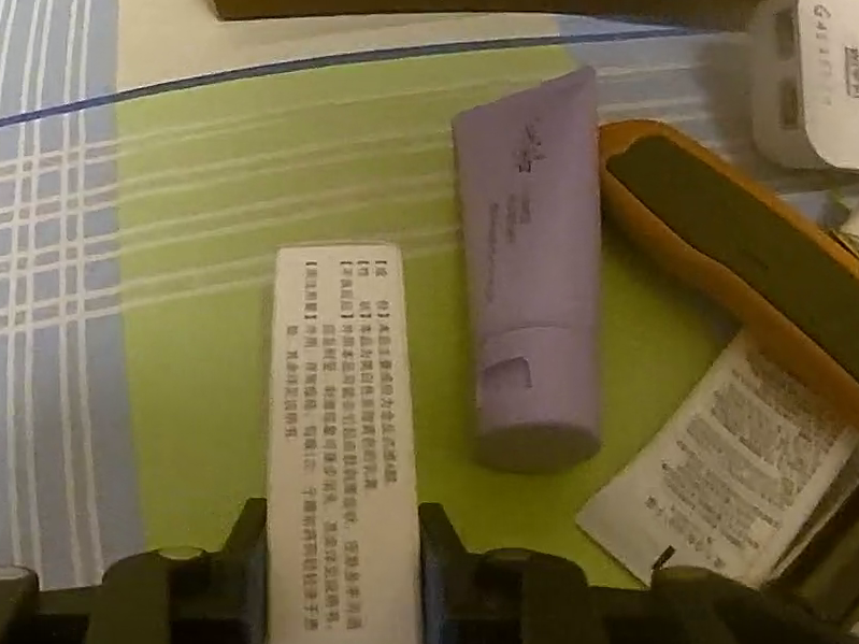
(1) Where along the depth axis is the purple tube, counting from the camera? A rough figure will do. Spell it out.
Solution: two hundred one millimetres
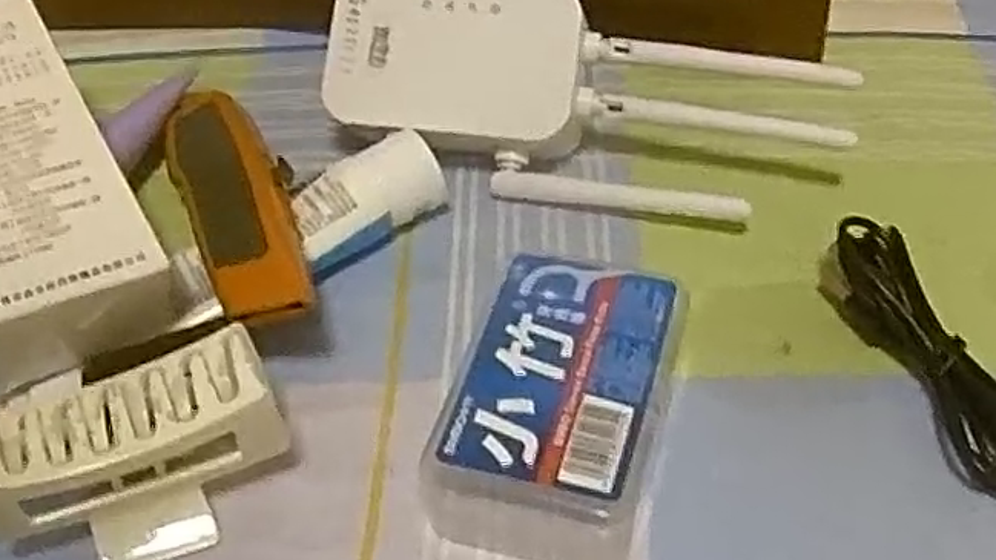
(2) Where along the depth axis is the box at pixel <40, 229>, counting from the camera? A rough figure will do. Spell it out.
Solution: three hundred twenty-two millimetres
